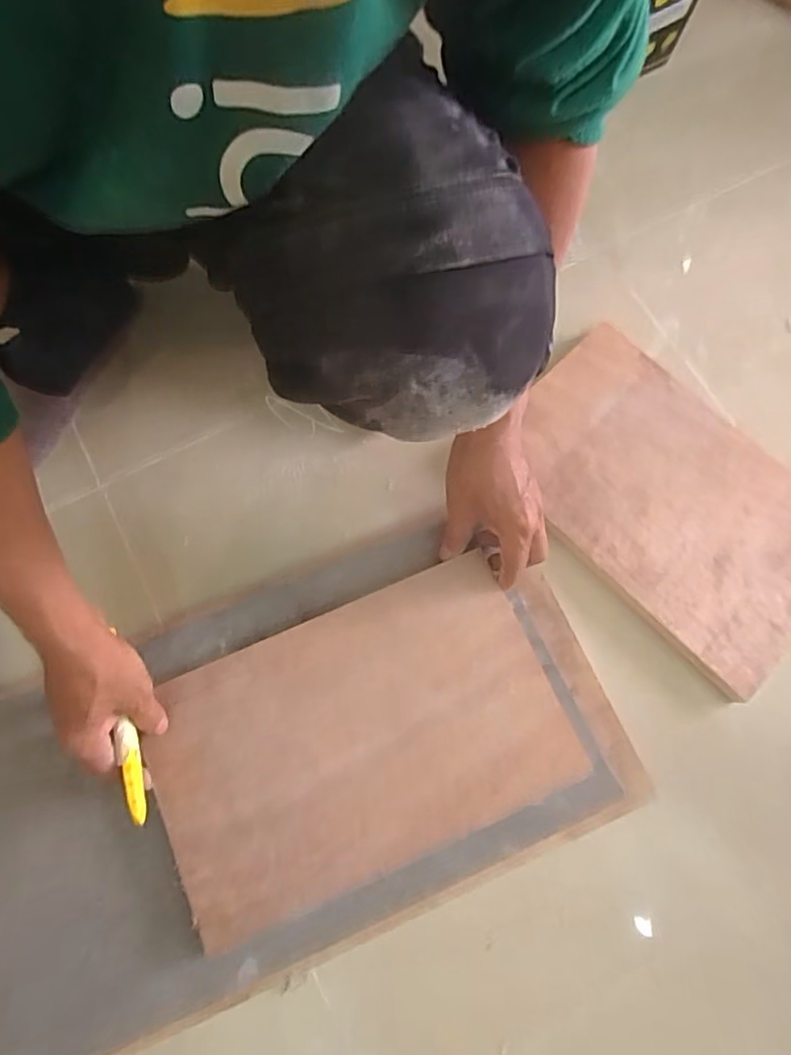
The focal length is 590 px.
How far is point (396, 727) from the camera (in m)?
0.482
